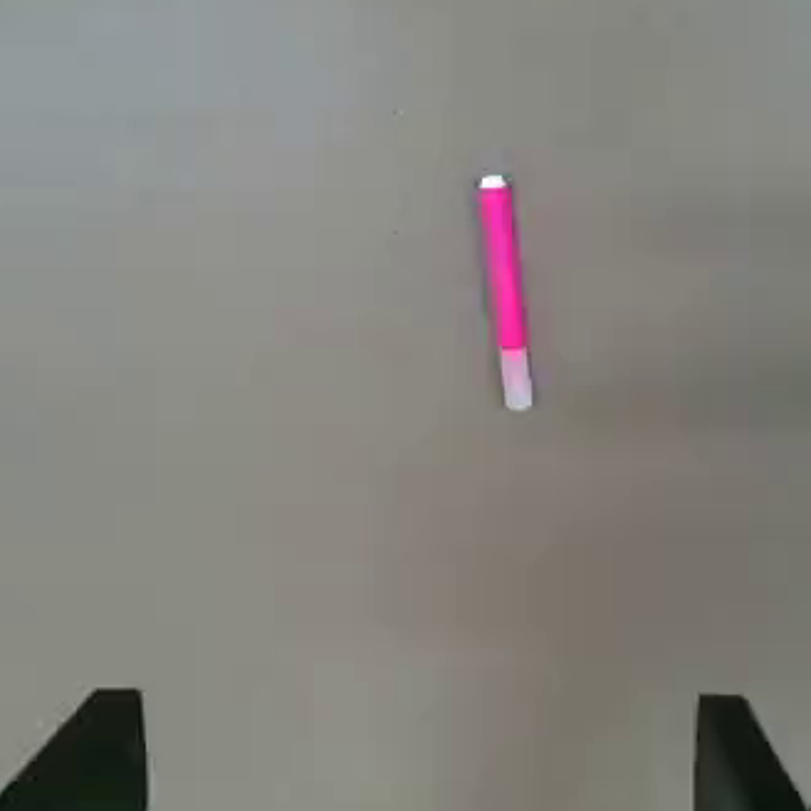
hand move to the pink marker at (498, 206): right by 13 millimetres / up by 108 millimetres / forward by 386 millimetres
